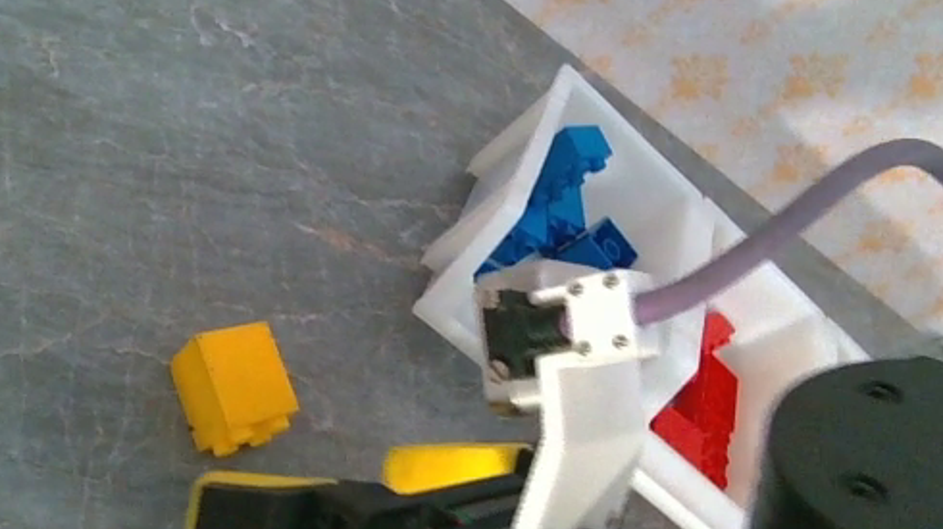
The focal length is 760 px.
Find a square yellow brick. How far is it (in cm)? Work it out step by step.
Location: (231, 381)
Endpoints: (184, 406), (285, 370)
Size in the image = √((285 - 184)² + (406 - 370)²) = 107 px
Actual size ≈ 4.2 cm
Distance from the camera = focal length × actual size / size in the image = 760 × 4.2 / 107 = 29.8 cm
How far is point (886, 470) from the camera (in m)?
0.112
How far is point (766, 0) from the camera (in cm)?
59.3
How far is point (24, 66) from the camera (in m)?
0.327
